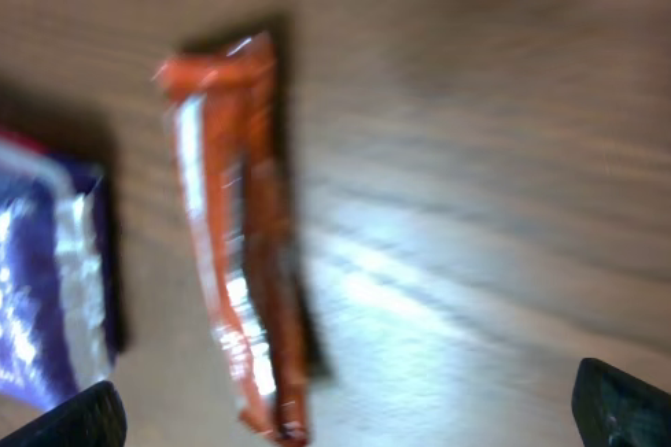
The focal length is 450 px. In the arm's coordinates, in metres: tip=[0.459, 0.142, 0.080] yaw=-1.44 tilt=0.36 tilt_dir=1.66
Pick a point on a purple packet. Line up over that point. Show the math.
Purple packet: pixel (4, 283)
Spot straight below the gripper: (416, 250)
Gap right in the image ≈ -0.162 m
Gap up in the image ≈ -0.020 m
Image right, in the arm's axes = (cos(yaw), sin(yaw)) = (cos(-1.44), sin(-1.44)) = (0.130, -0.991)
Image up, in the arm's axes = (-sin(yaw), cos(yaw)) = (0.991, 0.130)
Move = gap right × image right + gap up × image up = -0.162 × (0.130, -0.991) + (-0.020) × (0.991, 0.130) = (-0.041, 0.158) m
Goal = tip + move = (0.459, 0.142) + (-0.041, 0.158) = (0.418, 0.300) m
Distance to move = √((-0.041)² + 0.158²) = 0.163 m
Lined up to begin with (within 0.02 m)? 0.163 ≥ 0.02, so no
